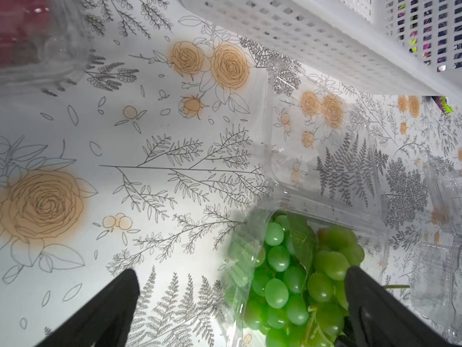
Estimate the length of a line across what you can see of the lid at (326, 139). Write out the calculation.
Physical size ≈ 13.2 cm
Edge pixels: (306, 196), (342, 97)
Size in the image = √((342 - 306)² + (196 - 97)²) = 105 px
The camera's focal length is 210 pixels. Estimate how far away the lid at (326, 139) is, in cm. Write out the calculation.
Depth = focal length · physical size / size in the image = 210 · 13.2 / 105 = 26.4 cm
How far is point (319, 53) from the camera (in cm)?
19.5
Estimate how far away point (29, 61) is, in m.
0.134
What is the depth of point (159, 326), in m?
0.167
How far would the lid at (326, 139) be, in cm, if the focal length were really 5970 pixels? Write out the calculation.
Depth = focal length · physical size / size in the image = 5970 · 13.2 / 105 = 750.5 cm
